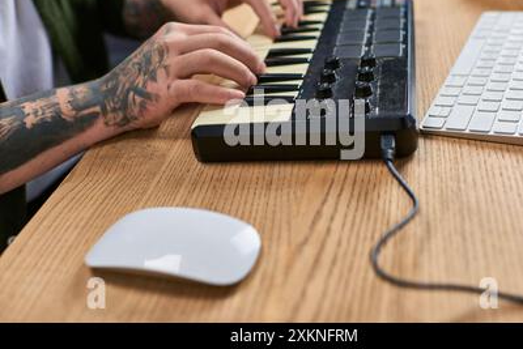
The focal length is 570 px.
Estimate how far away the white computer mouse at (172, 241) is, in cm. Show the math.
Edges: (102, 234), (259, 256)
Physical span ≈ 11.2 cm
Span in the image = √((259 - 102)² + (256 - 234)²) = 159 px
Depth = focal length × physical span / span in the image = 570 × 11.2 / 159 = 40.2 cm
